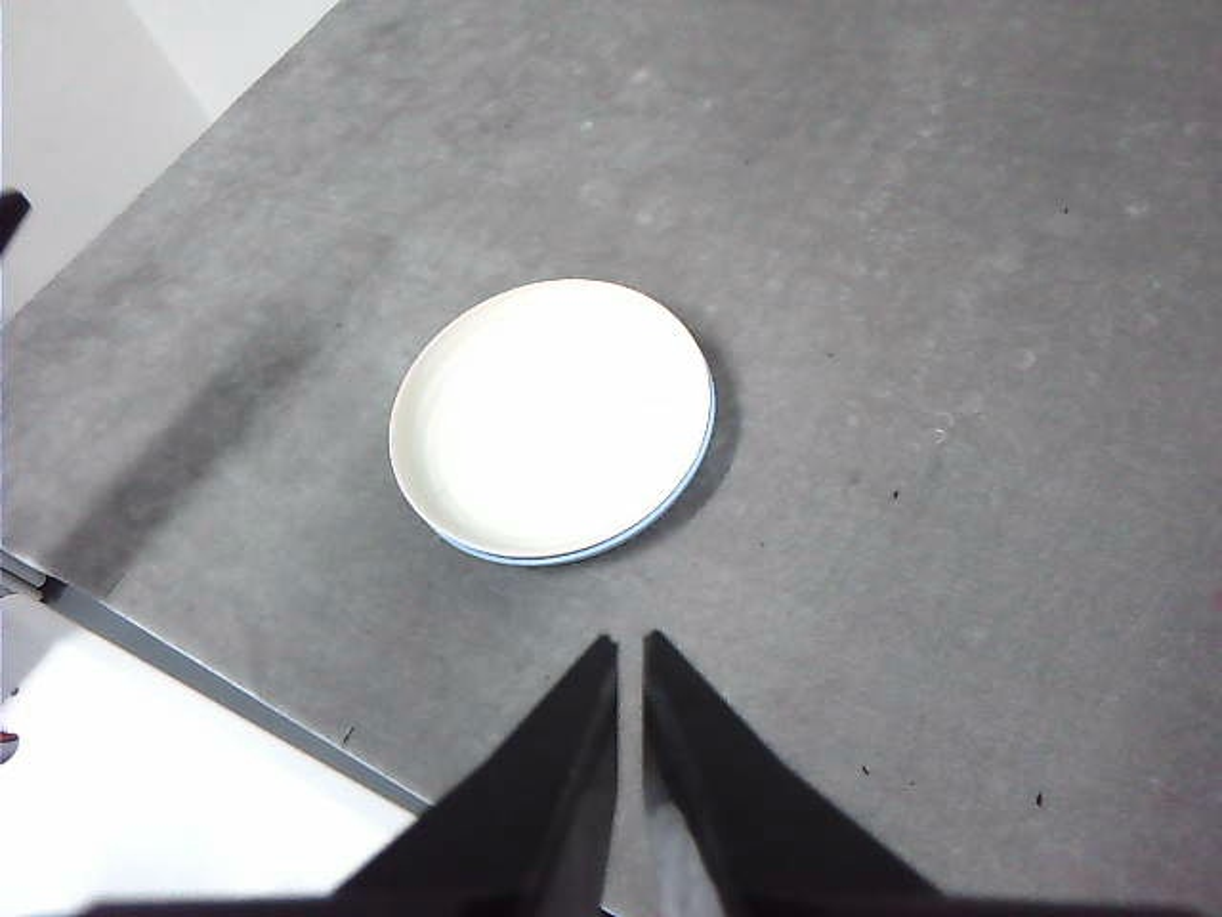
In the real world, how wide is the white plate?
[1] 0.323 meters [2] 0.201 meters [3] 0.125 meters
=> [2] 0.201 meters
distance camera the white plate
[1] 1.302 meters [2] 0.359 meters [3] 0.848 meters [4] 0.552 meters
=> [4] 0.552 meters
